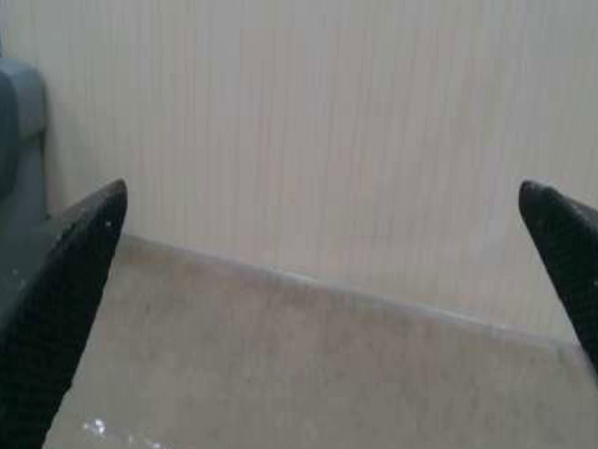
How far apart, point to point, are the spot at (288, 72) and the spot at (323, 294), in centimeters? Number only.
36
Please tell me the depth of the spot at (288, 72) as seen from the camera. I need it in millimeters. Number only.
832
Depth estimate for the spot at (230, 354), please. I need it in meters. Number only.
0.79
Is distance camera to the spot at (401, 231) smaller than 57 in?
Yes.
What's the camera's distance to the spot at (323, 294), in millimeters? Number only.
961
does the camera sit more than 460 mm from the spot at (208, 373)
Yes.
